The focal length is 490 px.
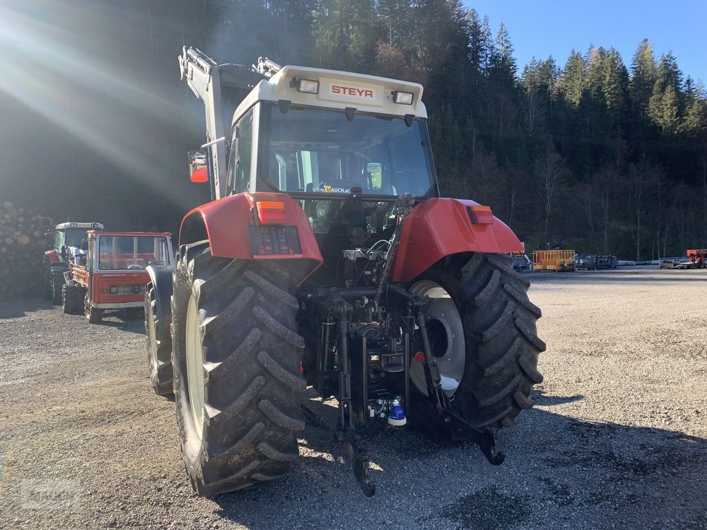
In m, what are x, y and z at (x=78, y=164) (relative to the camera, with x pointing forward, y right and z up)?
(22.09, -12.36, 4.51)

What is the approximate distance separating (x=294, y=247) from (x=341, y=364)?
2.71 feet

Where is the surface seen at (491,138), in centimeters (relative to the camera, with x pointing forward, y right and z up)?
(4744, 1331, 1224)

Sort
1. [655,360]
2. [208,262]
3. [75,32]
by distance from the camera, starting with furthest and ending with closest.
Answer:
[75,32] > [655,360] > [208,262]

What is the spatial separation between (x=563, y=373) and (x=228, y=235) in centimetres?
437

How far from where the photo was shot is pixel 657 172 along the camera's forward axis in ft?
153

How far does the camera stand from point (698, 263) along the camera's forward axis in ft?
89.4

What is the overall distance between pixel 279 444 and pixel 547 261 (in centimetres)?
2862

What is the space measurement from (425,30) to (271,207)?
43.0m

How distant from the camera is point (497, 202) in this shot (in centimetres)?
4153

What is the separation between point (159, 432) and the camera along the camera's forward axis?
3.97 m

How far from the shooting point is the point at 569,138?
184ft

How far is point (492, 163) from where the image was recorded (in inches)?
1650

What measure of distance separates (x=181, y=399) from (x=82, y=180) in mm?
21942

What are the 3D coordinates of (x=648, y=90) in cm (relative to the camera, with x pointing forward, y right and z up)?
(6034, 3622, 2134)

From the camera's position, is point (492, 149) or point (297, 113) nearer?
point (297, 113)

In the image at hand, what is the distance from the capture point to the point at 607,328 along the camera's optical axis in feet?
27.0

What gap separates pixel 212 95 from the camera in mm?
5547

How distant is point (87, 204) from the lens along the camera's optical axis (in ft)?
71.1

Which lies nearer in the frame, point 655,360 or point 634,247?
point 655,360

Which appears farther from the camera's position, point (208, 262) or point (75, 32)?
point (75, 32)

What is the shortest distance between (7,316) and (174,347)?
35.6ft

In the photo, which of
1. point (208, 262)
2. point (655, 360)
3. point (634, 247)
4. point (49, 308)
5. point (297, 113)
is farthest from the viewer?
point (634, 247)
